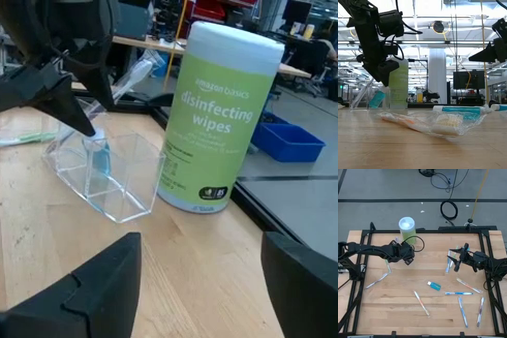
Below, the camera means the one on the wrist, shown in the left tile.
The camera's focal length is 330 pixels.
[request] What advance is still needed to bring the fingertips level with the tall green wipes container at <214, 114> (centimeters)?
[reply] 26.8 cm
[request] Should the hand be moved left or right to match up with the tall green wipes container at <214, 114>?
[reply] Right
